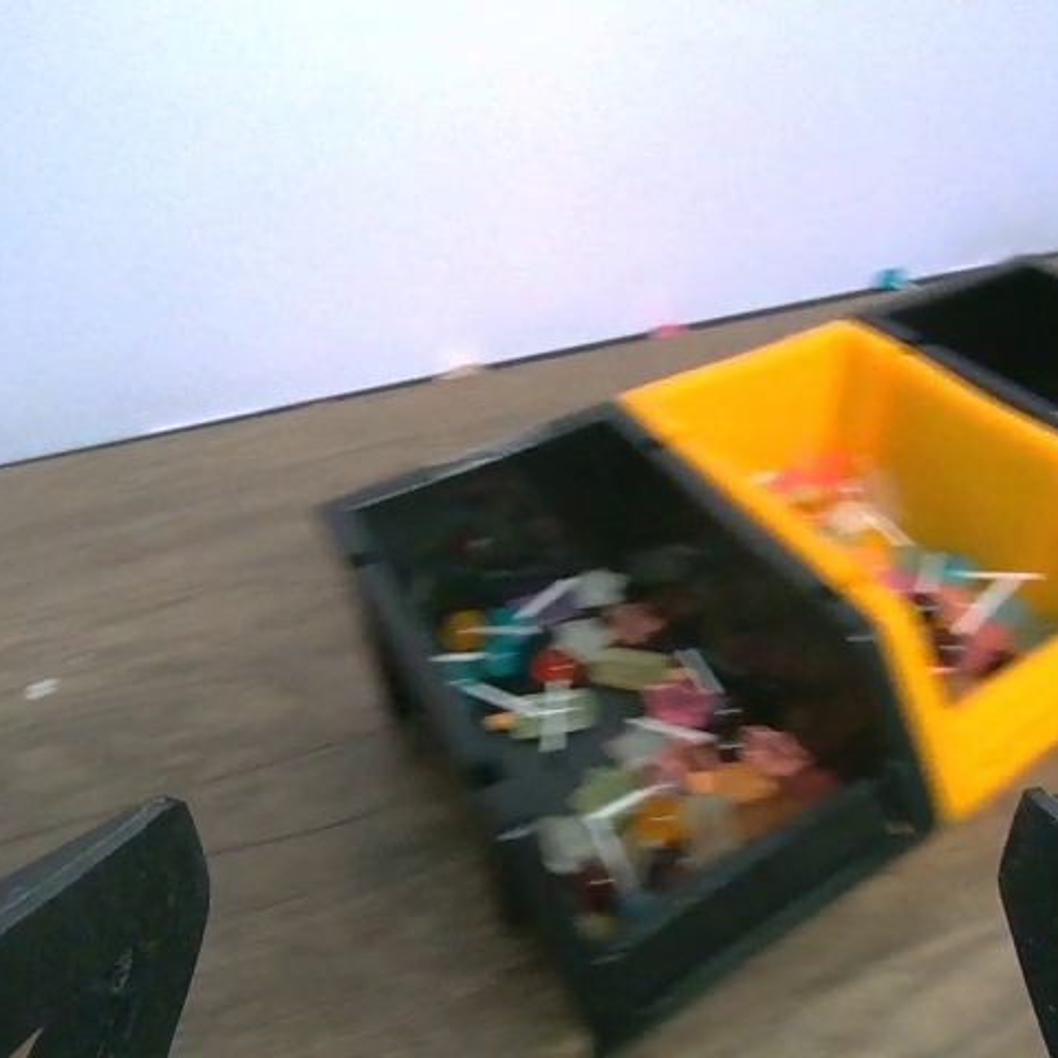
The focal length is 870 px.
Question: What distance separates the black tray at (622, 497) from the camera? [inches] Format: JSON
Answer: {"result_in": 13}

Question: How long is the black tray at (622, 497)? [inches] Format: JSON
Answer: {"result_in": 7}

